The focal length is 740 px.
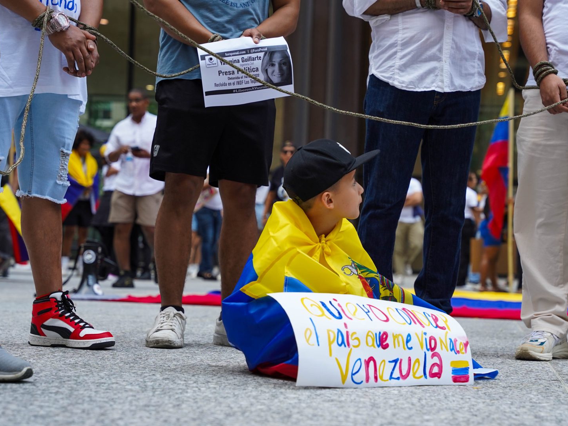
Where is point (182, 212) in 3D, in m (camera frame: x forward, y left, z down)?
(2.87, 0.39, 0.00)

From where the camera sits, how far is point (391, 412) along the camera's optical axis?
162cm

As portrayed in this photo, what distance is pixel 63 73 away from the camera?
2.64 meters

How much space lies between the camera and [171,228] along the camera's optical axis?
287 centimetres

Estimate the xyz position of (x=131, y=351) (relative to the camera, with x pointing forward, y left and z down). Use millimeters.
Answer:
(2527, 515, 467)

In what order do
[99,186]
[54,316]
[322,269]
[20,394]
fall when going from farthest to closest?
[99,186] > [54,316] > [322,269] > [20,394]

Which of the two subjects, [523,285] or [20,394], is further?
[523,285]

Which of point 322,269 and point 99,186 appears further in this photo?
point 99,186

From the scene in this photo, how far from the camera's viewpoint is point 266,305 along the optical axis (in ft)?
6.83

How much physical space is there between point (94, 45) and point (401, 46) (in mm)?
1159

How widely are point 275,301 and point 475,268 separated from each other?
9.29 meters

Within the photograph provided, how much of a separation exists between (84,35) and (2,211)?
601 centimetres

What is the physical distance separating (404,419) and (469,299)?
5.09 meters

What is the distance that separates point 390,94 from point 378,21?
328 millimetres

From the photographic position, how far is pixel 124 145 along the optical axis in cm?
719

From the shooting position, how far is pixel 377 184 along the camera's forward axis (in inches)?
114

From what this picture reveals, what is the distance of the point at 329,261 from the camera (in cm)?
222

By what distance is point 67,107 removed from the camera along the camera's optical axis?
2.67 metres

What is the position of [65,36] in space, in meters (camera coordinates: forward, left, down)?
(2.50, 0.73, -0.59)

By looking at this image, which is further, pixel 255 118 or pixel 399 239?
pixel 399 239

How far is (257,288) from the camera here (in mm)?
2126

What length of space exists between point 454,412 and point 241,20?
183 cm

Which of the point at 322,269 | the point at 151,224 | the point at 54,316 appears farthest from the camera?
the point at 151,224
